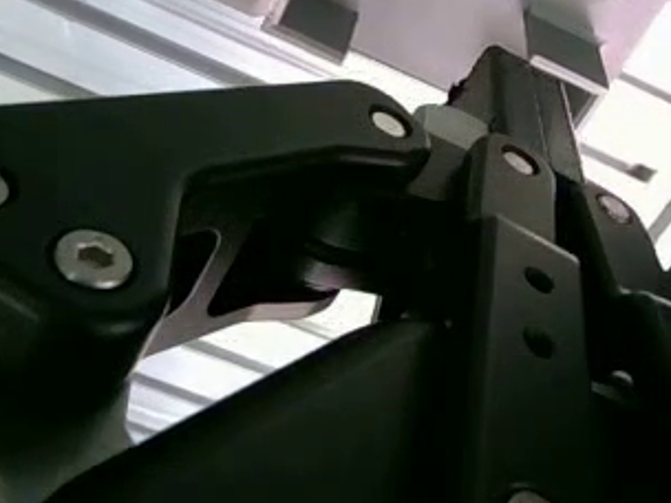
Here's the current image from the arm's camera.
- Which one is more distant from the lens: point (599,217) or point (645,14)? Answer in a sentence.
- I think point (645,14).
- Estimate, in the real 3D scene, the distance from point (1,433) to point (627,47). Use m. Tell me briefly.
- Straight line: 0.318 meters.
- Guess how far point (405,95) is from the lens. Use m. Tell me briefly.
- Roughly 0.376 meters.
- Checking: how far is point (449,343) from point (645,14)? Use m. Tell me briefly.
- Close to 0.284 meters.
- Tell me how far it is between point (599,217) and point (393,104). Use m. Tell me briefly.
- Roughly 0.034 meters in a straight line.
